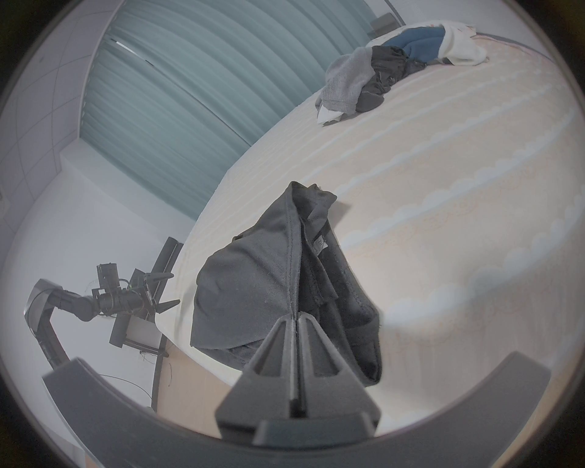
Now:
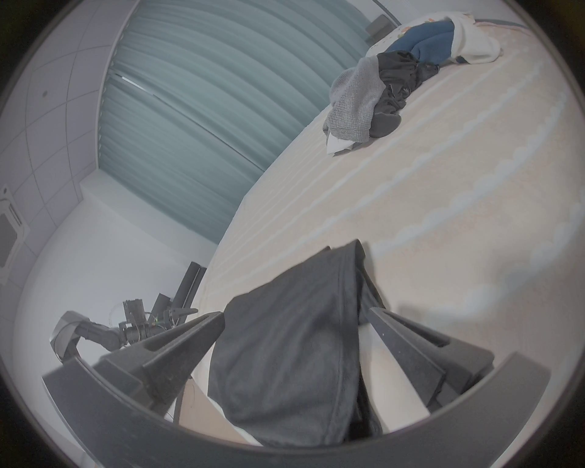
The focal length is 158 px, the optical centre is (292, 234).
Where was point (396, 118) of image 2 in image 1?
[380, 98]
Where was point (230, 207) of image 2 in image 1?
[212, 183]
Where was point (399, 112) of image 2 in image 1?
[384, 95]
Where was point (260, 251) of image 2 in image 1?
[248, 206]
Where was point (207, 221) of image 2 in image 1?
[187, 196]
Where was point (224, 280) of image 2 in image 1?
[208, 241]
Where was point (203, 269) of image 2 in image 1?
[180, 244]
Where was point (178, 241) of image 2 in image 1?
[156, 215]
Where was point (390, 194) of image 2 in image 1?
[367, 146]
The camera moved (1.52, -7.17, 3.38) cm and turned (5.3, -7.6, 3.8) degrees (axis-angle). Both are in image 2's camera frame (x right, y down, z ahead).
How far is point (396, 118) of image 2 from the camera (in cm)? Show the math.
Match in image 1: (380, 98)
Lens distortion: too large to triangulate
Estimated depth ~ 19.9 cm
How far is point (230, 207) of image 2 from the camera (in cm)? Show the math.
Match in image 1: (212, 183)
Lens distortion: too large to triangulate
Estimated depth ~ 194.8 cm
